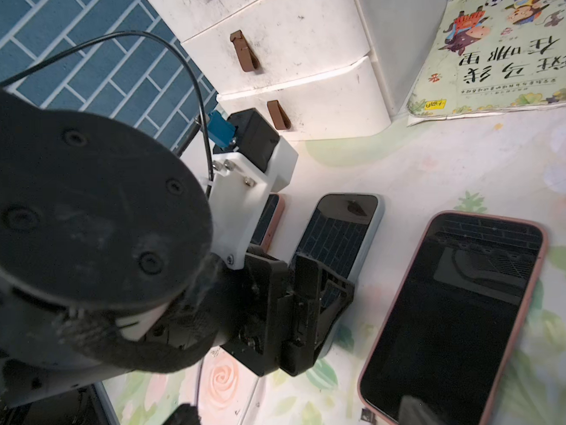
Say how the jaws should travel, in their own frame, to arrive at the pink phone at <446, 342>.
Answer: Right 9.9 cm; down 4.6 cm; forward 7.9 cm.
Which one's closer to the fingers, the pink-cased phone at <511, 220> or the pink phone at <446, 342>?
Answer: The pink phone.
